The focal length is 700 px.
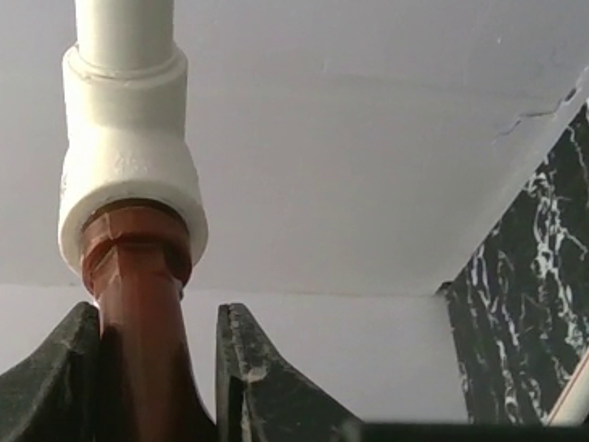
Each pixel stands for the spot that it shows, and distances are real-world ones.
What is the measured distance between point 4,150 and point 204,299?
0.37 meters

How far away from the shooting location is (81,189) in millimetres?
162

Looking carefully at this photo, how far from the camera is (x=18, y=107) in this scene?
2.131 feet

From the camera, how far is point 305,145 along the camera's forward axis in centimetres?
74.4

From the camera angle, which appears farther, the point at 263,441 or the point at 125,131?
the point at 125,131

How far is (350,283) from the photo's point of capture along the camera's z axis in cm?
99.4

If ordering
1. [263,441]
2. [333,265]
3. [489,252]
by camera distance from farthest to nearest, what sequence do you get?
1. [333,265]
2. [489,252]
3. [263,441]

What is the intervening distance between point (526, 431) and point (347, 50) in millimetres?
624

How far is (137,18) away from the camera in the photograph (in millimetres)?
168

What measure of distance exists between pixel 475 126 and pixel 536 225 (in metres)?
0.12

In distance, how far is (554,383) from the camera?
696 millimetres

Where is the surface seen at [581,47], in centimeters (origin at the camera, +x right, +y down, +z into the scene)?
(24.3, -14.9, 64.1)

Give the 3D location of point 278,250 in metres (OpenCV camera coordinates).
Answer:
(-0.024, 0.039, 0.921)

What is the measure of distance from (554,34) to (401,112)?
14.9 cm

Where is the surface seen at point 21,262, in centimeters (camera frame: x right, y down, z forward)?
(-35.9, 5.4, 88.0)

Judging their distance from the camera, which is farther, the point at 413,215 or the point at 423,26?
the point at 413,215

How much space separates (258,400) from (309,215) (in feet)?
2.50

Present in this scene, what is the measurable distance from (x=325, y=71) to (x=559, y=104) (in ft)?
0.74

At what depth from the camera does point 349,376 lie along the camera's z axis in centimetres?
95.3

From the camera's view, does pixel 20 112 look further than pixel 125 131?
Yes

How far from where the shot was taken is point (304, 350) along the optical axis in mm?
961

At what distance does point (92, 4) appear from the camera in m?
0.17

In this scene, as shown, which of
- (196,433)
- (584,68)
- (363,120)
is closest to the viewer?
(196,433)
